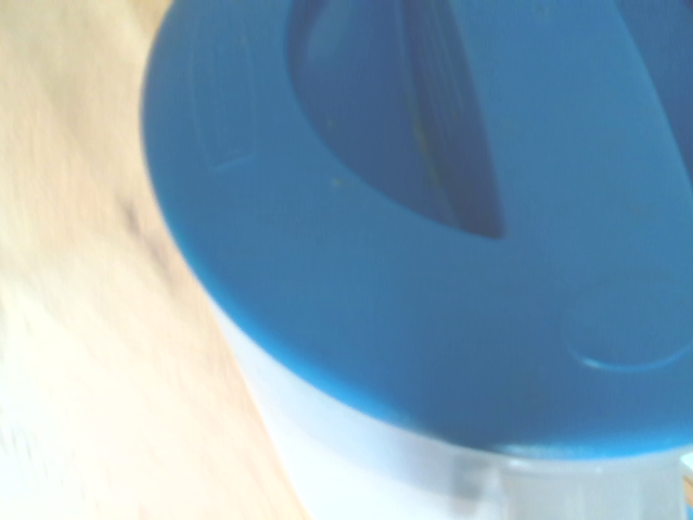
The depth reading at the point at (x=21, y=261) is 34.5 cm.
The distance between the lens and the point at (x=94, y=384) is 39.9 cm.
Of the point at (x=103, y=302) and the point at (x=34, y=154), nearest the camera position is the point at (x=34, y=154).
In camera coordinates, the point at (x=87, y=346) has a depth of 38.4 cm.
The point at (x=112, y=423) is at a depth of 41.2 cm.
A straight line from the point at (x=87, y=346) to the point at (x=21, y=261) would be 6.6 cm long.
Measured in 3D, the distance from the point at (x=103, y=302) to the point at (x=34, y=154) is 9.2 cm.
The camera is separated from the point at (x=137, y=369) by 40.4 cm.
